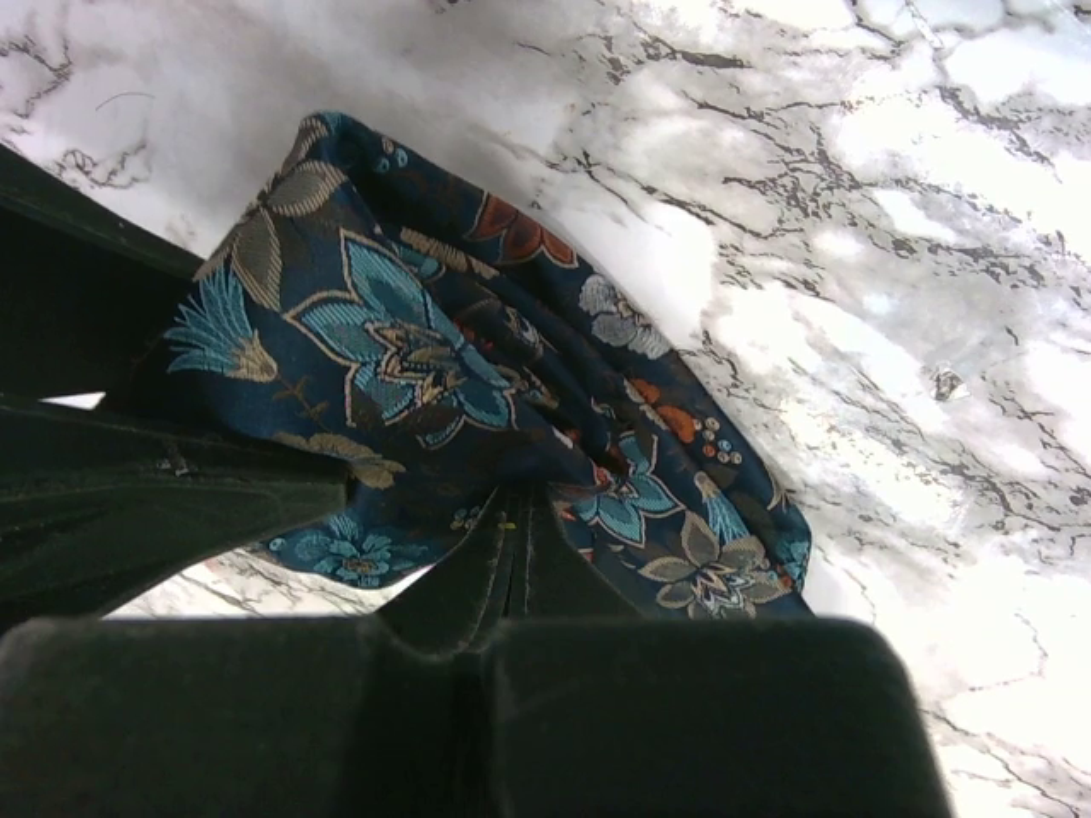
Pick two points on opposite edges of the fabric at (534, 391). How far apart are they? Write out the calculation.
Real size ≈ 7.7 cm
Endpoints: (415, 570), (608, 281)
Size in the image = √((608 - 415)² + (570 - 281)²) = 348 px
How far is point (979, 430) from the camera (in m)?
0.149
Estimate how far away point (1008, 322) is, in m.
0.138
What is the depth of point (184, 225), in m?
0.175
